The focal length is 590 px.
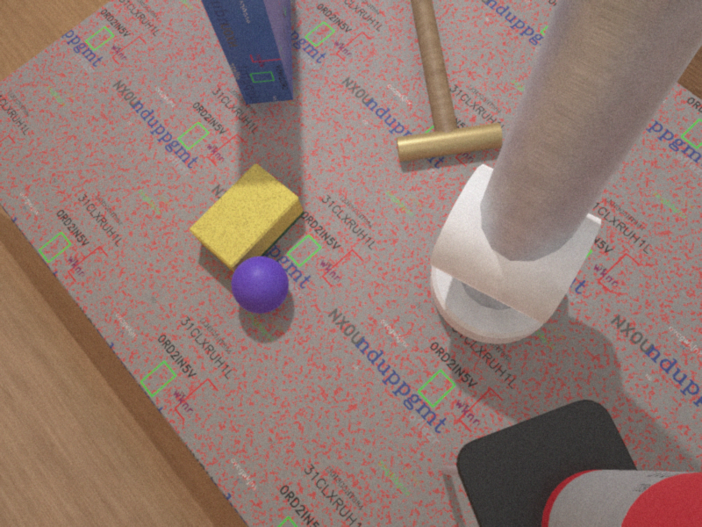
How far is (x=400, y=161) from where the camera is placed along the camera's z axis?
643 mm

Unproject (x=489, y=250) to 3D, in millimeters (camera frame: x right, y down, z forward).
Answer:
(106, -10, 455)

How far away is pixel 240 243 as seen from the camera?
0.595 m

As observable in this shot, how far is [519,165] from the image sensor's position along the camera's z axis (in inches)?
14.82

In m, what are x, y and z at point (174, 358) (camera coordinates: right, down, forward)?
(-0.180, 0.097, 0.604)

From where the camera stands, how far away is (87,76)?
28.61 inches

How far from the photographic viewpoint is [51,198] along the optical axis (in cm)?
67.6

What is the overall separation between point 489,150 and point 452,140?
4.9 cm

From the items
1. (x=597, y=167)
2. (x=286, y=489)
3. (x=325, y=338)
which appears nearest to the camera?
(x=597, y=167)

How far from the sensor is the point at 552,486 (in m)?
0.311

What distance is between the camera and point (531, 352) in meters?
0.577

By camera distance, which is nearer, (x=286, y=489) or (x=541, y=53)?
(x=541, y=53)

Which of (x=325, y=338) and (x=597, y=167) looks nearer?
(x=597, y=167)

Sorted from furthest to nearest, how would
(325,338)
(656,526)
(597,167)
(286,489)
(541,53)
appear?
1. (325,338)
2. (286,489)
3. (597,167)
4. (541,53)
5. (656,526)

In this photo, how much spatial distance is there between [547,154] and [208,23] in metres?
0.539

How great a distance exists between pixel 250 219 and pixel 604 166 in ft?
1.169

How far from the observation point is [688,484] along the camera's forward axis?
187 millimetres

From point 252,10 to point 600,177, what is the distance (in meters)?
0.361

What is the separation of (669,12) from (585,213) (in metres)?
0.172

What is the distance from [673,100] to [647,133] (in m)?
0.053

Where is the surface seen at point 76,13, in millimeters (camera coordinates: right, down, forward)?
(-761, -693, 1647)

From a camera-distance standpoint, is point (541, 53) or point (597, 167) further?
point (597, 167)

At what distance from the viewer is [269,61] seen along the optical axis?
2.049ft
